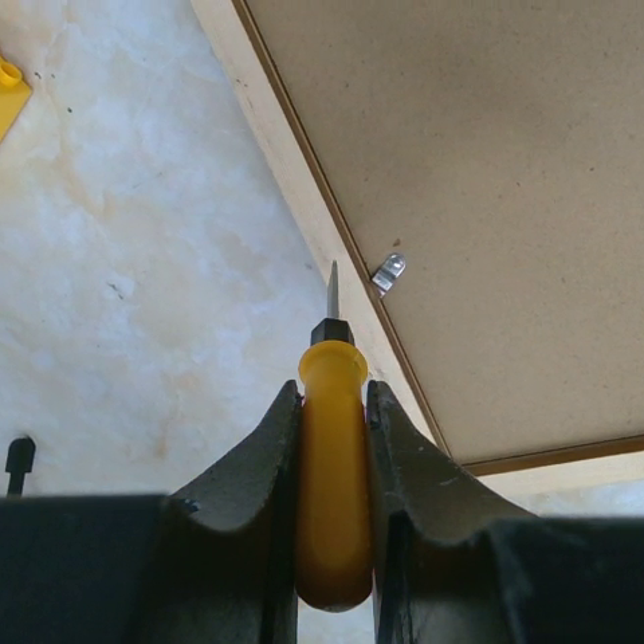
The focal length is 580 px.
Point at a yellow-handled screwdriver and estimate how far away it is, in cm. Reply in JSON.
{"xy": [332, 533], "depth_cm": 10.0}
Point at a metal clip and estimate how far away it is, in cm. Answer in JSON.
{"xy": [391, 269], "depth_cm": 23.3}
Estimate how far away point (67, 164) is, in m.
0.266
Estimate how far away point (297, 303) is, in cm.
26.5
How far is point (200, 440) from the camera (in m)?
0.324
